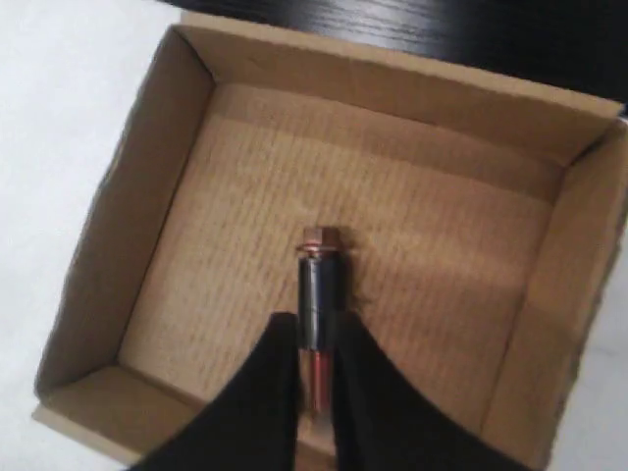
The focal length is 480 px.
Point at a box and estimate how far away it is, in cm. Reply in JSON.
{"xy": [474, 183], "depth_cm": 19.3}
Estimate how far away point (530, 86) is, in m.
0.156
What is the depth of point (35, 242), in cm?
22.4
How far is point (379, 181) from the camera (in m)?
0.200
